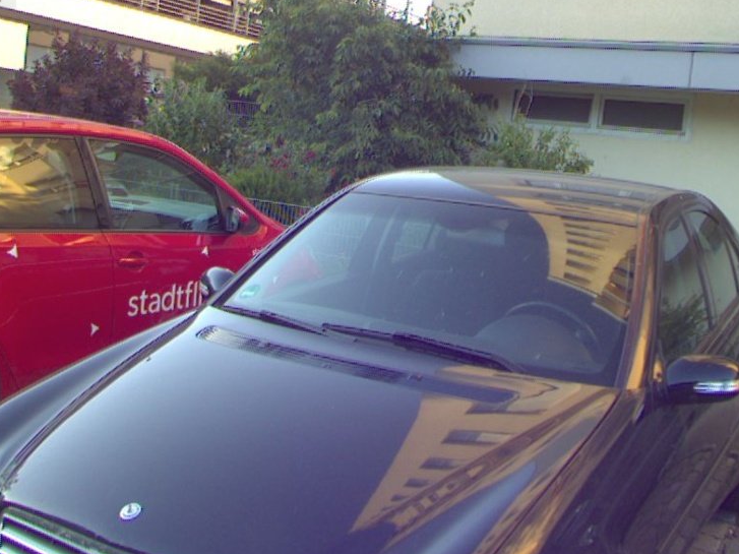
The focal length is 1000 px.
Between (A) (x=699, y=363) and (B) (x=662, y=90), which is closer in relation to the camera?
(A) (x=699, y=363)

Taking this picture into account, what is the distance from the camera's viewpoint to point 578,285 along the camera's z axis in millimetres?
4863

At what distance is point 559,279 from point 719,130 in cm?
806

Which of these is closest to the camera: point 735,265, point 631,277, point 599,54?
point 631,277

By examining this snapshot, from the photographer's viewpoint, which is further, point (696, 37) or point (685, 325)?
point (696, 37)

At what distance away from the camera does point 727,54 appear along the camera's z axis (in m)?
11.2

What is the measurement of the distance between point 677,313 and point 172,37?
118ft

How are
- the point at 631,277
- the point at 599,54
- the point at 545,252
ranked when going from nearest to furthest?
the point at 631,277, the point at 545,252, the point at 599,54

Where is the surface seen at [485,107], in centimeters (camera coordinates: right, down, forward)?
(158, -225, 1371)

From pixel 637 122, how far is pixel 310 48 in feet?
14.1

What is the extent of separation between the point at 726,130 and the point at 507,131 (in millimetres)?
2924

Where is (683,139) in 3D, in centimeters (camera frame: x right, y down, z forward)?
(384, -163, 1231)

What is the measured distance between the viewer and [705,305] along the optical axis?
358cm

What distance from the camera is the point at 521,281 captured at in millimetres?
5078

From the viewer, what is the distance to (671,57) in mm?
11540

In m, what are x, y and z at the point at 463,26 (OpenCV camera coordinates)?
(1.29, -3.32, 13.66)

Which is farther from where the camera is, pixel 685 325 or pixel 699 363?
pixel 685 325

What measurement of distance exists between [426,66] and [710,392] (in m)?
10.5

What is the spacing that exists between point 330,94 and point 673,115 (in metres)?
4.41

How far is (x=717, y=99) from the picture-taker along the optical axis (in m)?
12.0

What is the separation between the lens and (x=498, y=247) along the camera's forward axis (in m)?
3.46

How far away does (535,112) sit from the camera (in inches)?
527

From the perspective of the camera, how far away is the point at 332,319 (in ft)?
11.6
